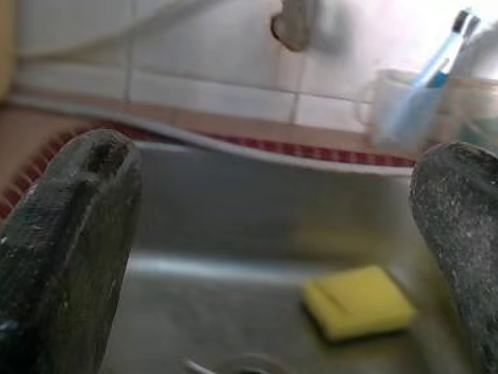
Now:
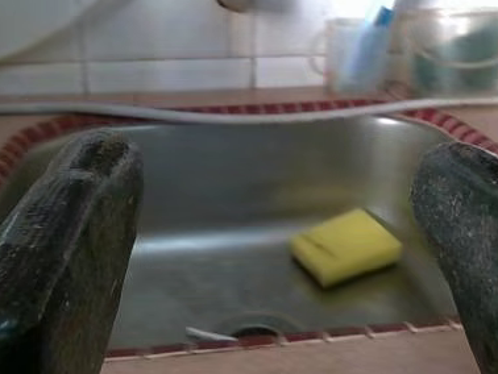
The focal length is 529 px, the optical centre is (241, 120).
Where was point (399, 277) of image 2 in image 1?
[407, 345]
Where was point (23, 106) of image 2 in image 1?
[64, 106]
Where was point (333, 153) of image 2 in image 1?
[362, 207]
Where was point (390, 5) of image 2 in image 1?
[447, 70]
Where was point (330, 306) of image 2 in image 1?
[332, 362]
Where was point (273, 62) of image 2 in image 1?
[317, 102]
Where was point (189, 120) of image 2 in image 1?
[224, 150]
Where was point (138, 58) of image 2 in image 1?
[184, 75]
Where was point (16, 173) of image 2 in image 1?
hidden
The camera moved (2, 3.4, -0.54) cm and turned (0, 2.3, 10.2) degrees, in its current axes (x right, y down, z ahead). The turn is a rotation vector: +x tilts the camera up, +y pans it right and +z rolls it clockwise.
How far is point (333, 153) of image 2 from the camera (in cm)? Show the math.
Match in image 1: (362, 207)
Lens distortion: small
Without the rotation = (362, 207) rotated by (0, -2.3, -10.2) degrees = (353, 186)
Shift in y = 186 − 153 = 33 px
Pixels from centre = 186 − 120 = 66 px
Depth = (focal length × move down − pixels from centre × move ahead) / shift = (529 × 3.4 − 66 × (-0.54)) / 33 = (1798.6 − (-35.64)) / 33 = 1834.24 / 33 = 55.6 cm
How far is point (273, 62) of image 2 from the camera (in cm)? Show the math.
Match in image 1: (317, 102)
Lens distortion: small
Without the rotation = (317, 102) rotated by (0, -2.3, -10.2) degrees = (291, 91)
Shift in y = 91 − 62 = 29 px
Pixels from centre = 91 − 120 = -29 px
Depth = (focal length × move down − pixels from centre × move ahead) / shift = (529 × 3.4 − (-29) × (-0.54)) / 29 = (1798.6 − 15.66) / 29 = 1782.94 / 29 = 61.5 cm
